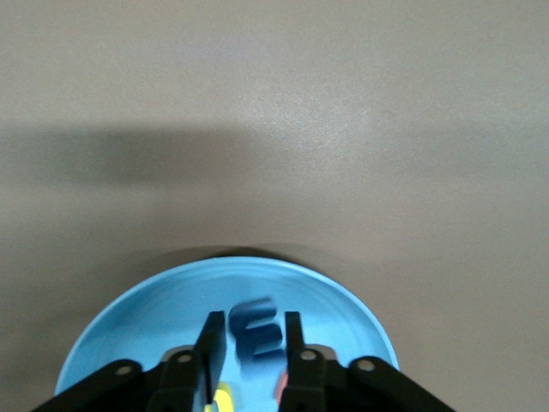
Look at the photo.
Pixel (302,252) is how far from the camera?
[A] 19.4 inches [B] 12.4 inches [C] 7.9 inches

[C] 7.9 inches

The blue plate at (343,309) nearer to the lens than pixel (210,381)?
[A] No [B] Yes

[A] No

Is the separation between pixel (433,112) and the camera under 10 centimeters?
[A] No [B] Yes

[A] No

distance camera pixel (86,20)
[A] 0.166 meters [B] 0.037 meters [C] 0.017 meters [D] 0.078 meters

[A] 0.166 meters

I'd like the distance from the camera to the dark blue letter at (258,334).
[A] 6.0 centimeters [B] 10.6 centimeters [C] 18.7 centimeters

[C] 18.7 centimeters

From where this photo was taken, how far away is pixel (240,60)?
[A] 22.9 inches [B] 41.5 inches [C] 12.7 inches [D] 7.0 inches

[D] 7.0 inches

